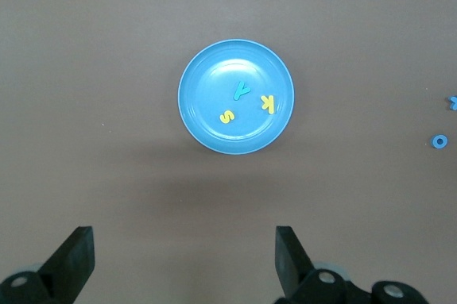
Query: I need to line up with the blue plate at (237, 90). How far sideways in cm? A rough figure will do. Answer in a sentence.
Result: My estimate is 7 centimetres to the right.
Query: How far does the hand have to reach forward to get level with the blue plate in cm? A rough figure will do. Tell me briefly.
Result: 38 centimetres or so.
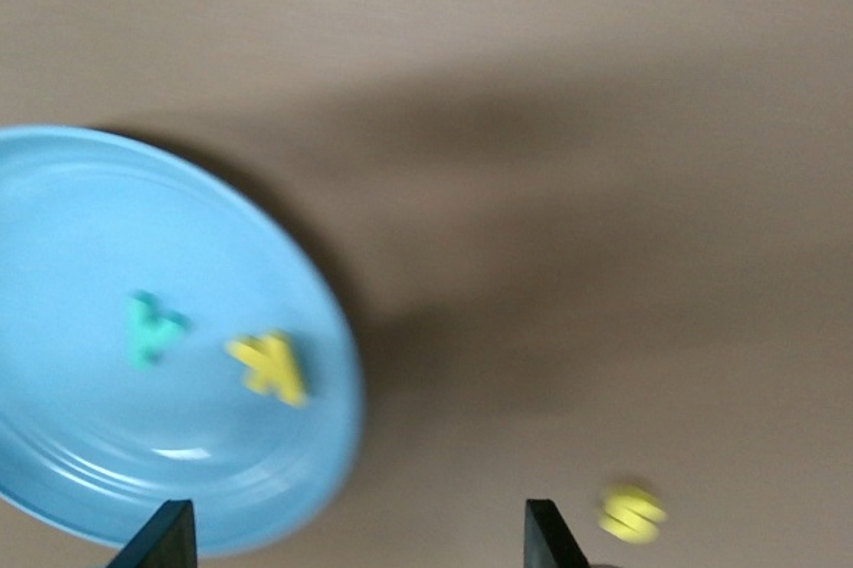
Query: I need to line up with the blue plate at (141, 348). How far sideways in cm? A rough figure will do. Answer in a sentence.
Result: My estimate is 10 centimetres to the left.
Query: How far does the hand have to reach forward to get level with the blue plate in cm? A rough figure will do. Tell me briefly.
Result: 7 centimetres or so.
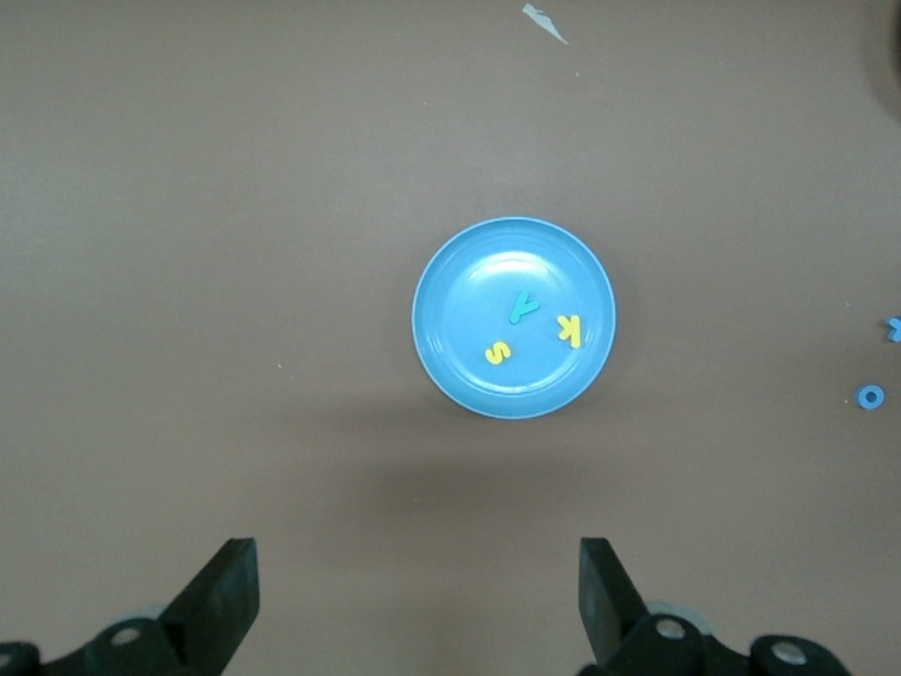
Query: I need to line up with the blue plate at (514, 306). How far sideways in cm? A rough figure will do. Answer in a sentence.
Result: My estimate is 7 centimetres to the right.
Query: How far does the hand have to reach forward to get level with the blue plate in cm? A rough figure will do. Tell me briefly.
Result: 39 centimetres or so.
